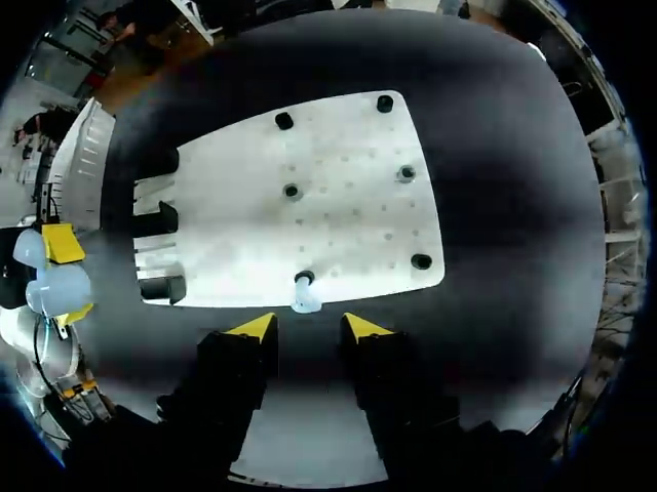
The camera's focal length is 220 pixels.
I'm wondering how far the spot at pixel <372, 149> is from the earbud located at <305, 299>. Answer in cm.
11.4 cm.
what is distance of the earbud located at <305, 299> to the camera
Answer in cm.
12.4 cm.
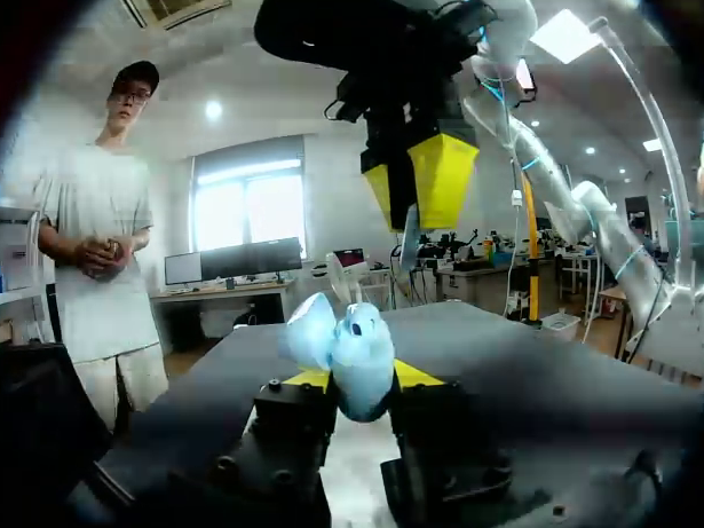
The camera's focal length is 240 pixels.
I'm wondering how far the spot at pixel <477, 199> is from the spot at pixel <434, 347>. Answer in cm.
303.3 cm.
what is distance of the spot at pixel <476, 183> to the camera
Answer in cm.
280.8 cm.
